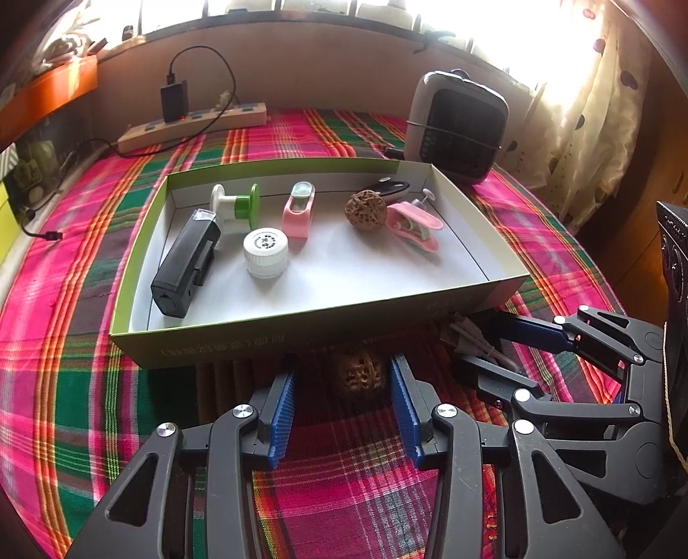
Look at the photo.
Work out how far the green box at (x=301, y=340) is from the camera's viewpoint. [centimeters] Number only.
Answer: 12.0
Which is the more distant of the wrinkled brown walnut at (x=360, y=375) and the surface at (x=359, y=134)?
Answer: surface at (x=359, y=134)
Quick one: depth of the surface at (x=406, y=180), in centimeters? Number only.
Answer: 23.5
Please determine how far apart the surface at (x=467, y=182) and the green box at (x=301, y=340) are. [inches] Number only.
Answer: 11.4
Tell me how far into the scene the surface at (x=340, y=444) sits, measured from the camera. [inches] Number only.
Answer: 4.2
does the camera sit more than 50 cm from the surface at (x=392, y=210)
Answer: no
